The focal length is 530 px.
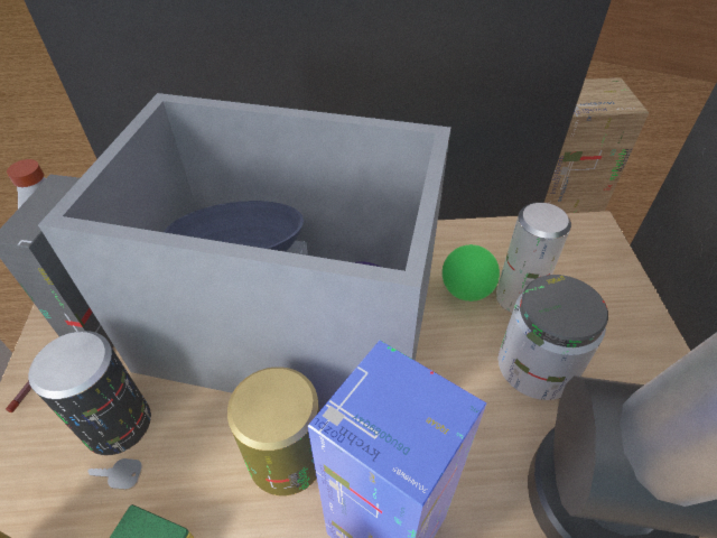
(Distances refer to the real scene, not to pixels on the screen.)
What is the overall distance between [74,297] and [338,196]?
11.18 inches

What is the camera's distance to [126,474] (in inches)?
19.65

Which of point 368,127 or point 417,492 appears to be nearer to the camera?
point 417,492

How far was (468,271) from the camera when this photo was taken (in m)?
0.592

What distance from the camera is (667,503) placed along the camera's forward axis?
0.359 meters

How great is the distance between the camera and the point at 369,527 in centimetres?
36.5

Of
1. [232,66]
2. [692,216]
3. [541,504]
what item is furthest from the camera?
[232,66]

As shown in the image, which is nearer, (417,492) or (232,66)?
(417,492)

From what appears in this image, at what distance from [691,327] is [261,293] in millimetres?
577

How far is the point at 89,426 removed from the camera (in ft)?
1.524

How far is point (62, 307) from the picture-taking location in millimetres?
517

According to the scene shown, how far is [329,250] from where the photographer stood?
642mm

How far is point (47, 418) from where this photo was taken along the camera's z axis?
54.1 centimetres

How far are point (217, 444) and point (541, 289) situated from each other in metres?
0.349

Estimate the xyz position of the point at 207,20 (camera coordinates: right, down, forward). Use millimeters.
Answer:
(-203, -334, 713)

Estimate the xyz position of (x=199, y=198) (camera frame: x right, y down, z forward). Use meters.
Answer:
(-0.187, -0.083, 0.626)

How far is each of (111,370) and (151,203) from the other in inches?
7.01

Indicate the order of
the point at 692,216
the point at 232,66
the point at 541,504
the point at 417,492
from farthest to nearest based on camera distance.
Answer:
the point at 232,66
the point at 692,216
the point at 541,504
the point at 417,492

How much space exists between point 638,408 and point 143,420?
43.2 centimetres

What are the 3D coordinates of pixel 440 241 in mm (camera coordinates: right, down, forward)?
(110, -37, 706)

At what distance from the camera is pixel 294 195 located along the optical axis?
58.8cm

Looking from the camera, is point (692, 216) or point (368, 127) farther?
point (692, 216)

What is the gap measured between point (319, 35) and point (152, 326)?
47.2cm
